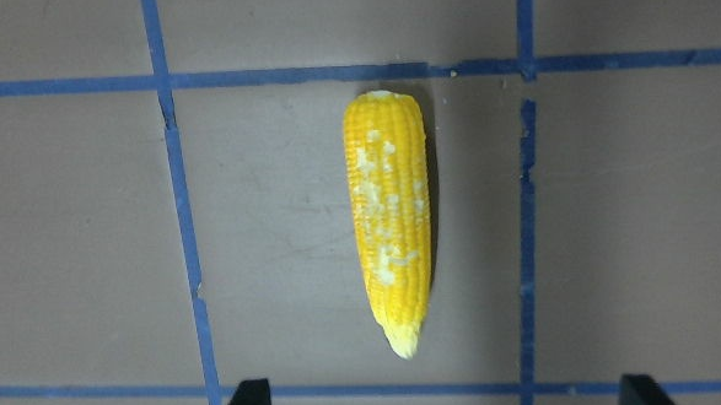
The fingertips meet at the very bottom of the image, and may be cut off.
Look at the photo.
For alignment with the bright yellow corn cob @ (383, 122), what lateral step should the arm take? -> Left: 21 millimeters.
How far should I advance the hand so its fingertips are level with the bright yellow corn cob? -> 179 millimeters.
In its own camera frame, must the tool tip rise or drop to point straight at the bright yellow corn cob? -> Up.
